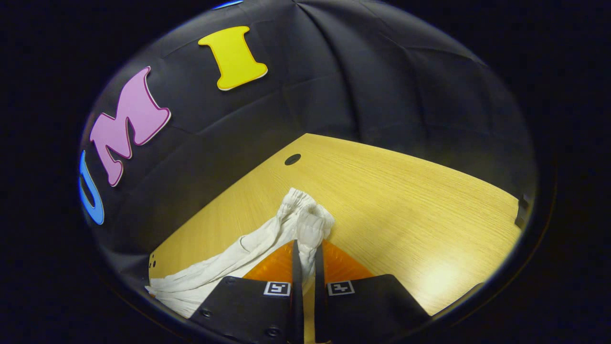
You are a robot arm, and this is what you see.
For the surface at (271, 116) versus the surface at (193, 231), closer to the camera is the surface at (193, 231).
Looking at the surface at (322, 260) and the surface at (232, 198), the camera sits closer to the surface at (322, 260).
From the surface at (193, 231) to the surface at (273, 134) it is four hundred eighty-three millimetres.
The surface at (194, 176) sits four hundred fourteen millimetres from the camera.
The distance from the camera to the surface at (273, 134) is five hundred thirty-one millimetres.
Along the camera's viewing axis, the surface at (293, 166) is four hundred twenty-six millimetres out.
